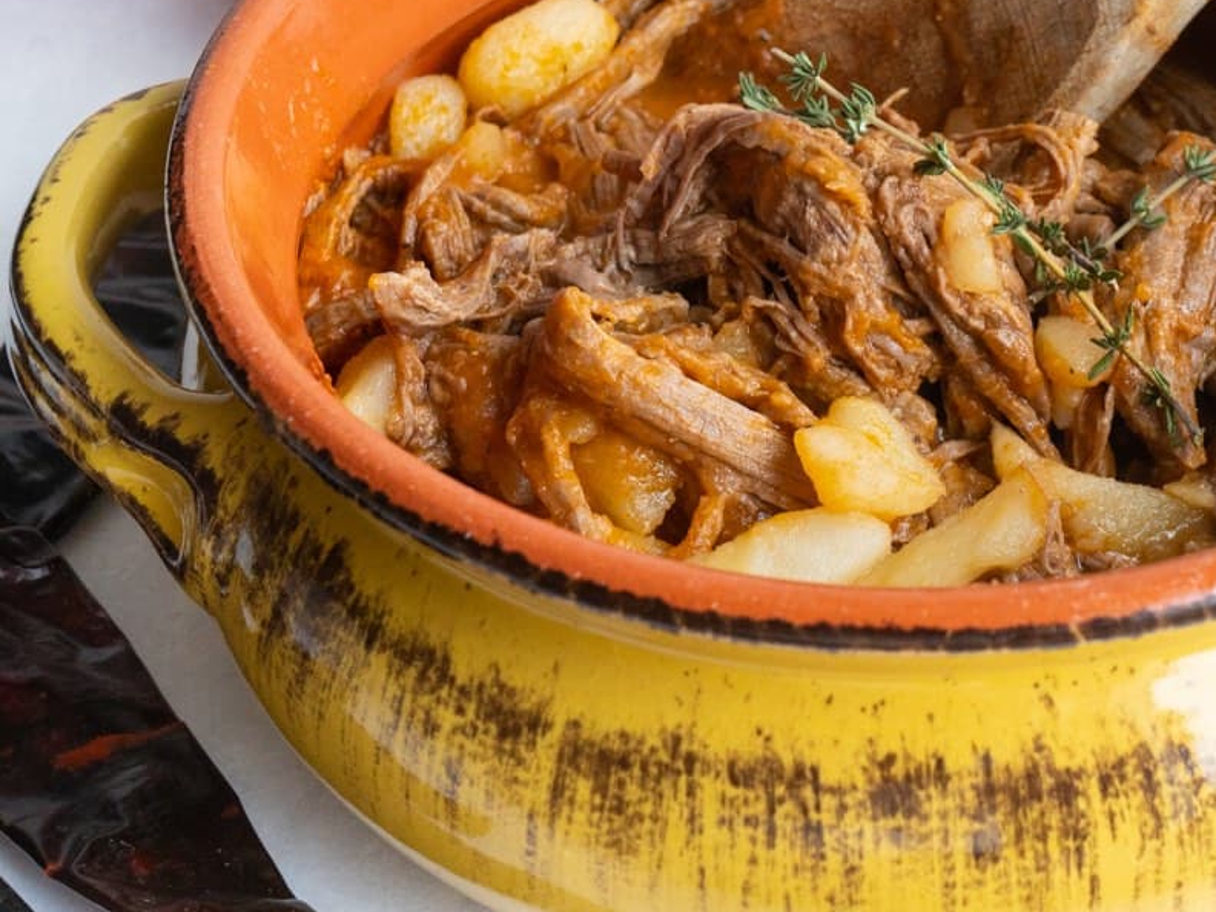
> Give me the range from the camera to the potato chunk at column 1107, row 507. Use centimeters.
About 38.3 centimeters.
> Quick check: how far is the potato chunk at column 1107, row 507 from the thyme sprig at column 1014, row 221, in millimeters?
About 41 millimeters.
